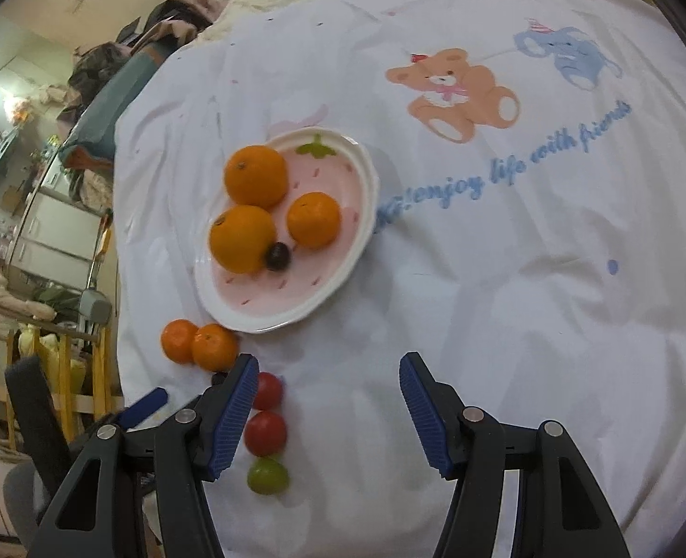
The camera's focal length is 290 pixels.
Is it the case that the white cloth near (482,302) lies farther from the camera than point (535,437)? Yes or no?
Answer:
yes
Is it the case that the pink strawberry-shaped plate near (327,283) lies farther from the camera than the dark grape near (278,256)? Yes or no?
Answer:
no
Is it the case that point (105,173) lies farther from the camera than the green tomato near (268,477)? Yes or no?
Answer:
yes
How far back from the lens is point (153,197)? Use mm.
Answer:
roughly 358 mm
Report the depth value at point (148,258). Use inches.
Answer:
roughly 12.5 in
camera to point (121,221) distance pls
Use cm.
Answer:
roughly 37.8 cm
